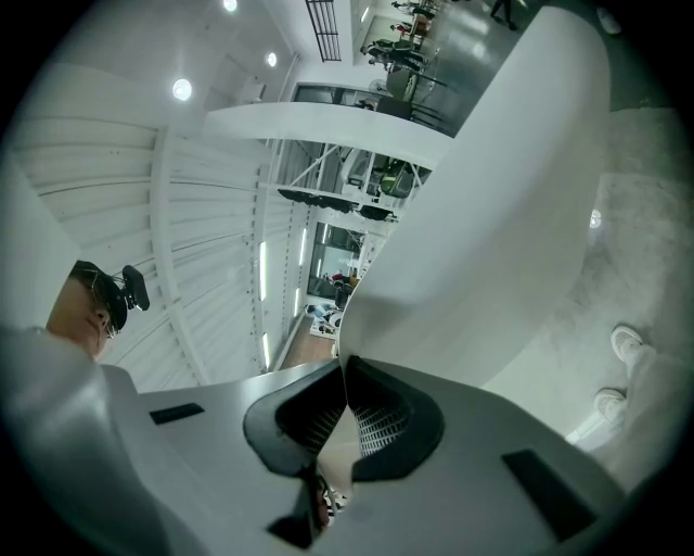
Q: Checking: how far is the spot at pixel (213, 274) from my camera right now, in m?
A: Its depth is about 1.858m.
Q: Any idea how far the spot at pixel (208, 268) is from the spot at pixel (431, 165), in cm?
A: That's roughly 268.9cm.
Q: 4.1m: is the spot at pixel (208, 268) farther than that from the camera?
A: no
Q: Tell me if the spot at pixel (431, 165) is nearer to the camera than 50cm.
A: no
